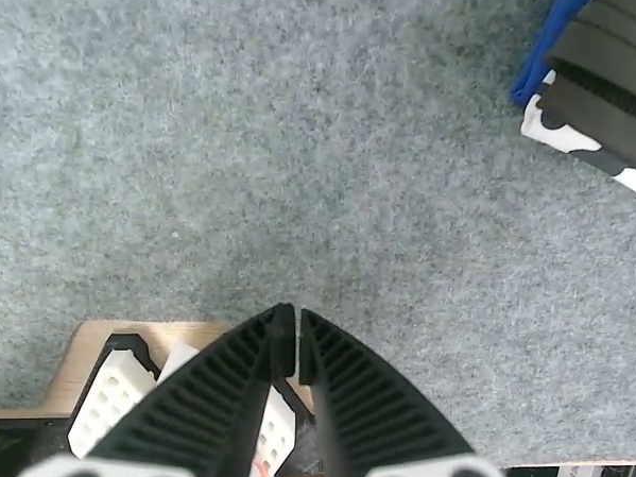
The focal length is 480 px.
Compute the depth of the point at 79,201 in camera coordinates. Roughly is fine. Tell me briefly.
The point at 79,201 sits about 21 cm away.
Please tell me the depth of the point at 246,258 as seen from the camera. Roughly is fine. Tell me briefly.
I'd estimate 22 cm.
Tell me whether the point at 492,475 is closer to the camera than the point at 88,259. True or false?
true
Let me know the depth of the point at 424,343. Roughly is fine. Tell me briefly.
Roughly 23 cm.
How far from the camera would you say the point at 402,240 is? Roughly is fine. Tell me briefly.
Maybe 21 cm.
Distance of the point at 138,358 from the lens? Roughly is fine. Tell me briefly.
24 cm.
